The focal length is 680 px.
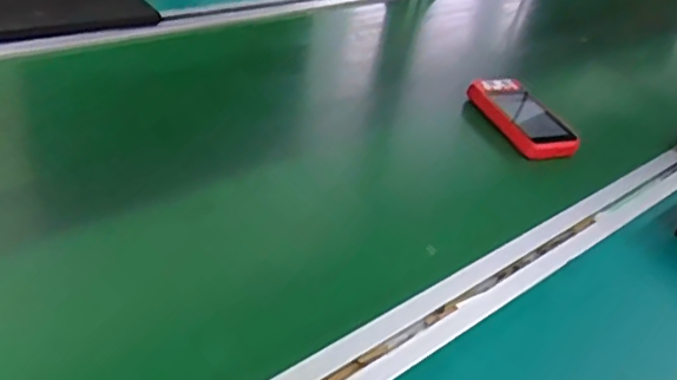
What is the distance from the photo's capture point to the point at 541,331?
0.510 metres

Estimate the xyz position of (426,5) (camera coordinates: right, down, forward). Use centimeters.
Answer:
(12.6, -26.5, 97.1)

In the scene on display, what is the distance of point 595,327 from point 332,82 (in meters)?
0.534

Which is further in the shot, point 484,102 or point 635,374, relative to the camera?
point 484,102

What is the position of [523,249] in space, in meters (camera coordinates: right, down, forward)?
(0.146, 0.047, 0.534)

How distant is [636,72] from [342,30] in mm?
544

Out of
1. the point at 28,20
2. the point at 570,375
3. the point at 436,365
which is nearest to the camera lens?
the point at 436,365

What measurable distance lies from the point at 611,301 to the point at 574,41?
57.9 cm

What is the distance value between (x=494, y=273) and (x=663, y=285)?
0.148m

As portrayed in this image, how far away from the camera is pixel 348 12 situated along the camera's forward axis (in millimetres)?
938

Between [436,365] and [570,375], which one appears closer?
[436,365]

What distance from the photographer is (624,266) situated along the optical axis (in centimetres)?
54.4

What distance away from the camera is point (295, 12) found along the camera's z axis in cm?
79.1

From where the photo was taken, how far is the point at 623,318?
1.755 feet

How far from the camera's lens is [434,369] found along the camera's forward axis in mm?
441

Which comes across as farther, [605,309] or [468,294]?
[605,309]

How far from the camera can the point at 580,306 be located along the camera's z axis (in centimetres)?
52.7

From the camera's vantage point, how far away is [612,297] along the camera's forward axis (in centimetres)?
53.6

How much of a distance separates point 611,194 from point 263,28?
38.9cm

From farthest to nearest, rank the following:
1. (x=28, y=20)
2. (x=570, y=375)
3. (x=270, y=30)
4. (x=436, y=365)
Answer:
(x=270, y=30), (x=28, y=20), (x=570, y=375), (x=436, y=365)

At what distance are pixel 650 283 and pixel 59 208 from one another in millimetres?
565

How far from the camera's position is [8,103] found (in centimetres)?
65.3

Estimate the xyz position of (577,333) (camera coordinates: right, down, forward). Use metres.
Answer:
(0.186, 0.112, 0.527)
